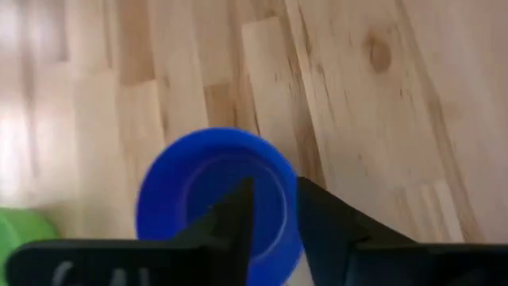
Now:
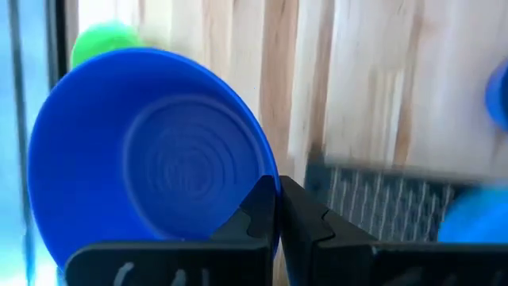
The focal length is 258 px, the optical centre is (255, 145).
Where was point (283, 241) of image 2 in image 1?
on the gripper
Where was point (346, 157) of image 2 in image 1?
out of view
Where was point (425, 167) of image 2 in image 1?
out of view
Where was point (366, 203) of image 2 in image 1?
out of view
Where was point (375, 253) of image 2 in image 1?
on the gripper
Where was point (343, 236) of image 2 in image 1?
on the gripper
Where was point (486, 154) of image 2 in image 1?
out of view
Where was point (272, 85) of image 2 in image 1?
hidden
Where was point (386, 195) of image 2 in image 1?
out of view
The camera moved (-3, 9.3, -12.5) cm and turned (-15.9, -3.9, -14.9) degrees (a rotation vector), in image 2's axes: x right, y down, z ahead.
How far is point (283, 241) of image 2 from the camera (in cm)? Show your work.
Same point in image 1: it moves with the camera, so can't triangulate
Depth ≈ 9.0 cm
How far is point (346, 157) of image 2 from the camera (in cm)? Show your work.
Same point in image 1: out of view, so can't triangulate
Depth ≈ 33.4 cm
